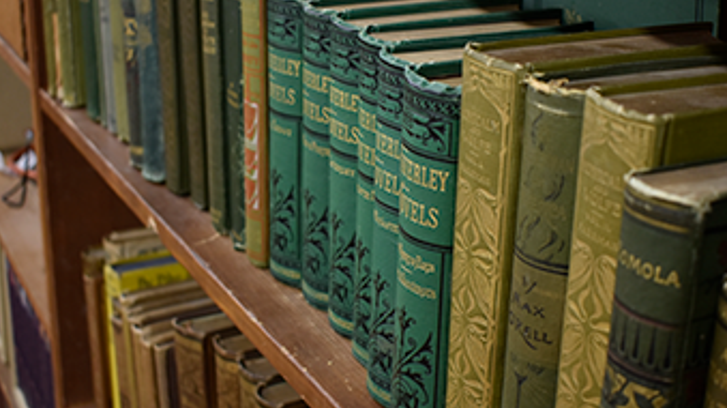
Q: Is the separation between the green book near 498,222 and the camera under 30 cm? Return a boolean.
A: False
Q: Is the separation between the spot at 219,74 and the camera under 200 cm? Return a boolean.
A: True
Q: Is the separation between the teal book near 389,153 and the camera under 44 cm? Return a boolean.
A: False
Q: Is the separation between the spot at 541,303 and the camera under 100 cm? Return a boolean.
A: True
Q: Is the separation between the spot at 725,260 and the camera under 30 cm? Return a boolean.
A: False
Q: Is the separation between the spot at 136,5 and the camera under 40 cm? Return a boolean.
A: False
